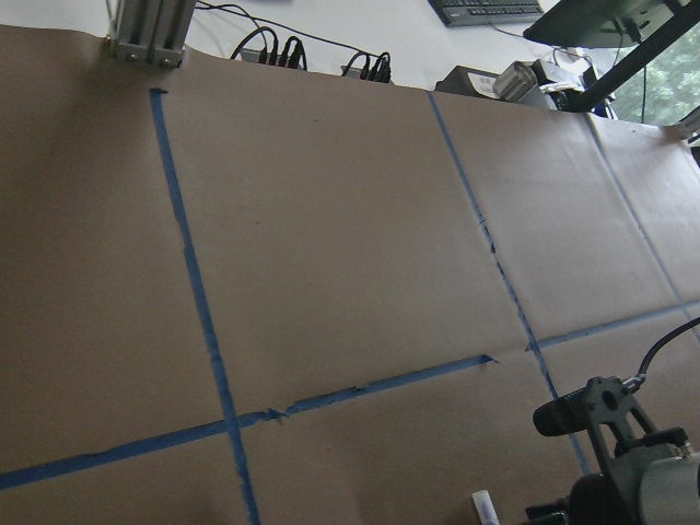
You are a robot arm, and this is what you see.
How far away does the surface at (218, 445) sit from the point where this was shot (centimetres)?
The estimated depth of the surface at (218, 445) from the camera is 40.3 centimetres.
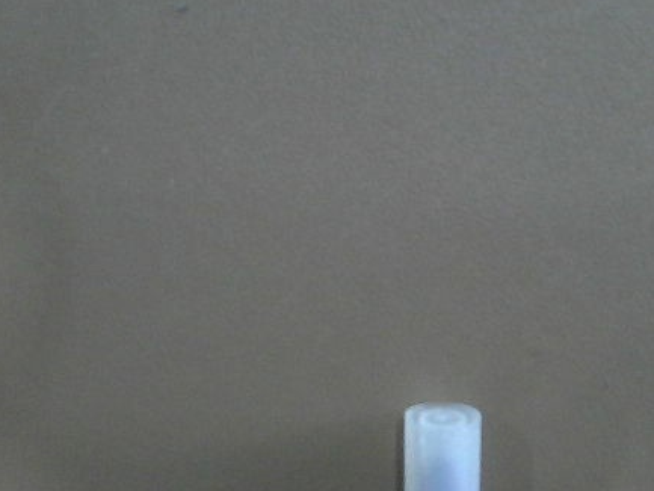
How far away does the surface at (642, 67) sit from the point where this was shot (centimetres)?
The estimated depth of the surface at (642, 67) from the camera is 13.5 centimetres.
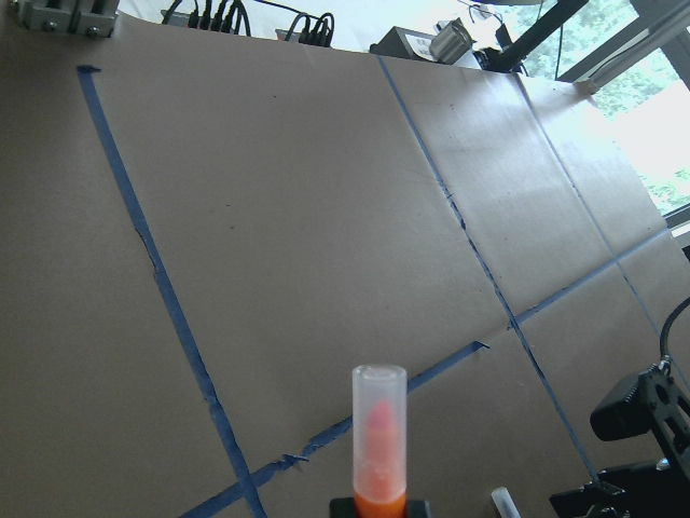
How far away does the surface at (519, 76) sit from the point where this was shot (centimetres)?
The estimated depth of the surface at (519, 76) from the camera is 99.7 centimetres.
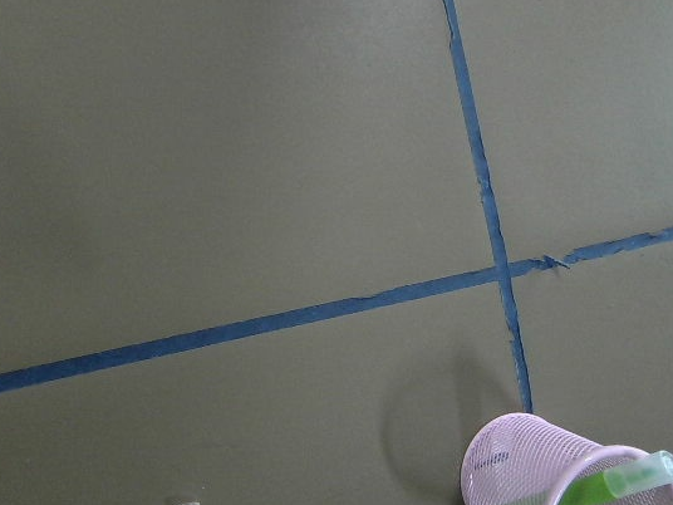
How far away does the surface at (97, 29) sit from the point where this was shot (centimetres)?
The estimated depth of the surface at (97, 29) from the camera is 34.3 centimetres.
